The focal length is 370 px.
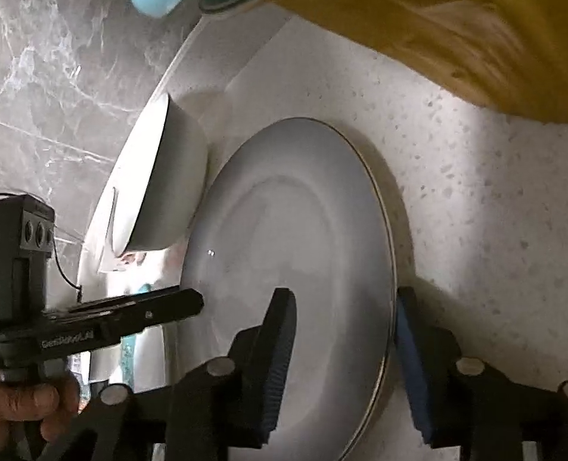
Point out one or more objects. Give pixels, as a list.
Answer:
- grey marble wall [11, 61]

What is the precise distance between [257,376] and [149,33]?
32.6 centimetres

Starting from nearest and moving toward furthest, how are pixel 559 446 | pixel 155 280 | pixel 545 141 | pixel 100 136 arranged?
pixel 559 446, pixel 545 141, pixel 155 280, pixel 100 136

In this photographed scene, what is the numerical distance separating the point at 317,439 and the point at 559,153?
0.460 feet

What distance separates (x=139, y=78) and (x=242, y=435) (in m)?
0.376

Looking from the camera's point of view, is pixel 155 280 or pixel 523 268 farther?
pixel 155 280

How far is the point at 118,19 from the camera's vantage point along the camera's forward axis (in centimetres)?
27.6

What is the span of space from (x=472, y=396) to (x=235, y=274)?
18.7 centimetres

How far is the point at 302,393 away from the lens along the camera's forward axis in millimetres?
155

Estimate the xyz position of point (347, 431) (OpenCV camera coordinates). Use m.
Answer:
(0.021, 0.076, 0.121)

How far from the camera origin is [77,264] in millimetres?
842

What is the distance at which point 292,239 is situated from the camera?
0.191 m

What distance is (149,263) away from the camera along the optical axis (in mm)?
420

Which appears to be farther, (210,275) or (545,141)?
(210,275)

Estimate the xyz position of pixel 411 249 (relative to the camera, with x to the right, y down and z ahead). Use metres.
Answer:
(0.046, 0.007, 0.126)

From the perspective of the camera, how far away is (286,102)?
0.764ft

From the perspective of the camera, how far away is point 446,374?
79 millimetres

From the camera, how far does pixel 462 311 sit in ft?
0.339
